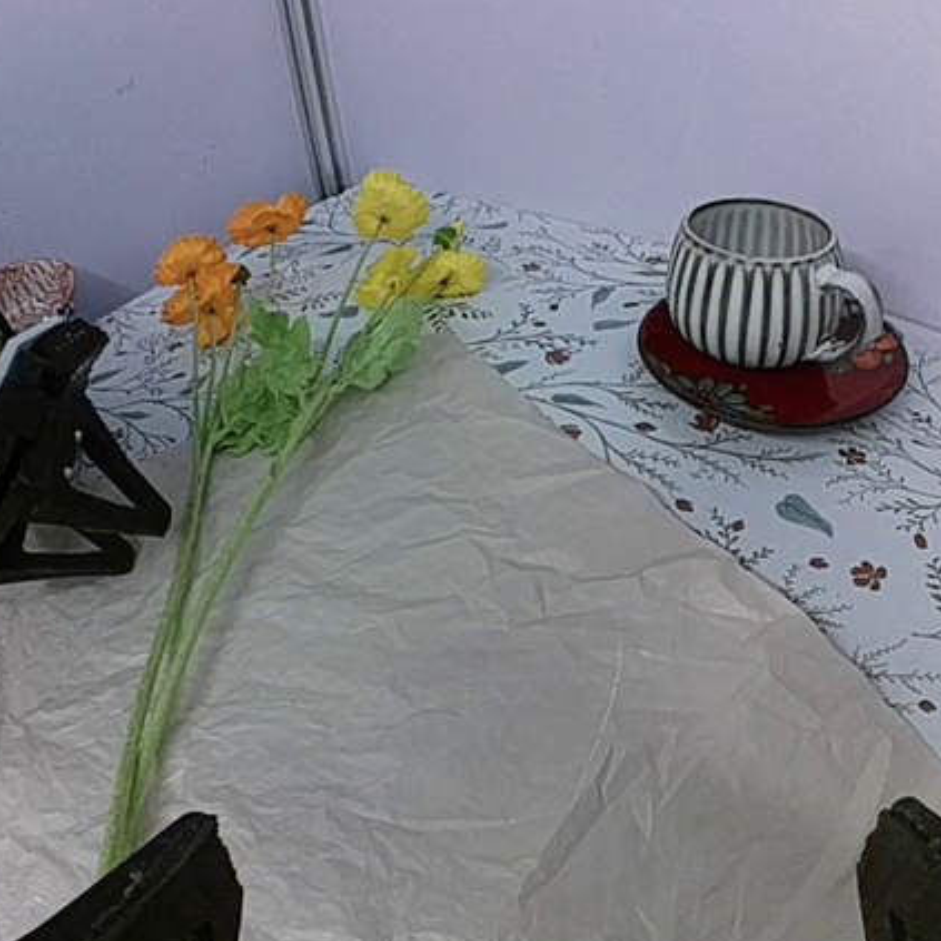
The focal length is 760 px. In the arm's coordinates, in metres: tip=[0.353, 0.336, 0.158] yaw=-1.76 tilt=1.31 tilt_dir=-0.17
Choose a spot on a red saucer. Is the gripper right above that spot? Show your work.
Red saucer: at (806, 397)
Where the gripper would land: below the image
Offset right in the image: about 0.133 m
Offset up in the image: about 0.286 m
Image right, in the arm's axes = (cos(yaw), sin(yaw)) = (cos(-1.76), sin(-1.76)) = (-0.188, -0.982)
Image up, in the arm's axes = (-sin(yaw), cos(yaw)) = (0.982, -0.188)
Move = offset right * image right + offset up * image up = 0.133 * (-0.188, -0.982) + 0.286 * (0.982, -0.188) = (0.256, -0.184) m
New position = tip + move = (0.353, 0.336) + (0.256, -0.184) = (0.609, 0.152) m
Length of the move = sqrt(0.256^2 + (-0.184)^2) = 0.315 m
Lined up (within 0.02 m)? 0.315 >= 0.02, so no
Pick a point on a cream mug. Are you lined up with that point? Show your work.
Cream mug: at (761, 292)
Where the gripper would land: below the image
Offset right in the image: about 0.107 m
Offset up in the image: about 0.298 m
Image right, in the arm's axes = (cos(yaw), sin(yaw)) = (cos(-1.76), sin(-1.76)) = (-0.188, -0.982)
Image up, in the arm's axes = (-sin(yaw), cos(yaw)) = (0.982, -0.188)
Move = offset right * image right + offset up * image up = 0.107 * (-0.188, -0.982) + 0.298 * (0.982, -0.188) = (0.273, -0.161) m
New position = tip + move = (0.353, 0.336) + (0.273, -0.161) = (0.626, 0.175) m
Length of the move = sqrt(0.273^2 + (-0.161)^2) = 0.317 m
Lined up (within 0.02 m)? 0.317 >= 0.02, so no
